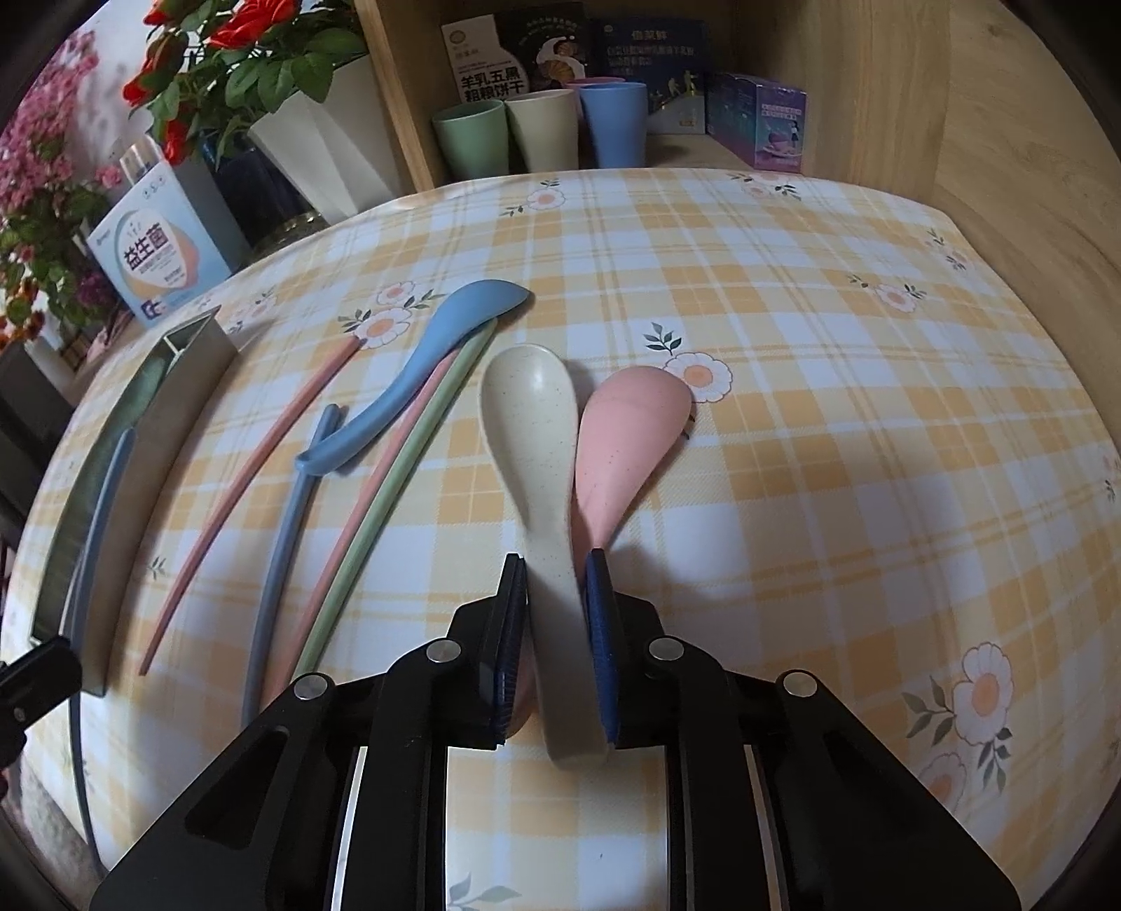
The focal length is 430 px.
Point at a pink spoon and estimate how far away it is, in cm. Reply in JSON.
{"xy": [631, 435], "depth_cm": 14.5}
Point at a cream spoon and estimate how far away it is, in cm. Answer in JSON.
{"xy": [533, 400], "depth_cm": 15.7}
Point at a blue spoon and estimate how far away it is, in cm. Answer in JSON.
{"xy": [435, 351], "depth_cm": 19.3}
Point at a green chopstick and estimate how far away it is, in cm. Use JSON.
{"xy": [393, 484], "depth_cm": 16.3}
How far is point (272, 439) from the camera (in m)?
0.19
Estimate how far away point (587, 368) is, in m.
0.19
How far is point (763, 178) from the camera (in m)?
0.30
